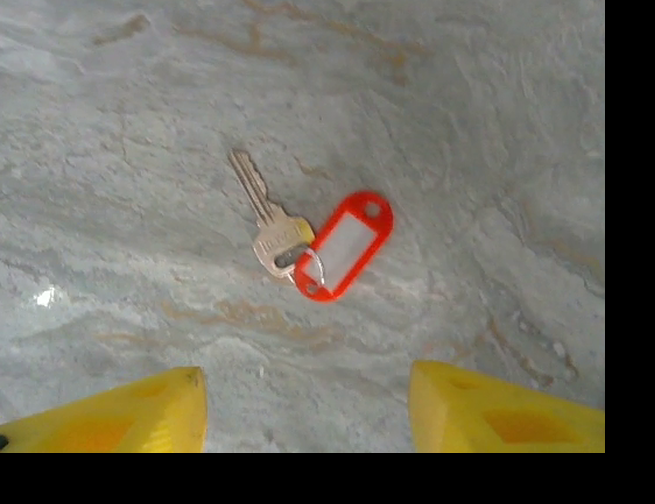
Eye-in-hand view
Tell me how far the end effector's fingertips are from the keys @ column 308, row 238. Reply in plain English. Distance from the claw tips to the keys @ column 308, row 238 is estimated at 0.088 m.
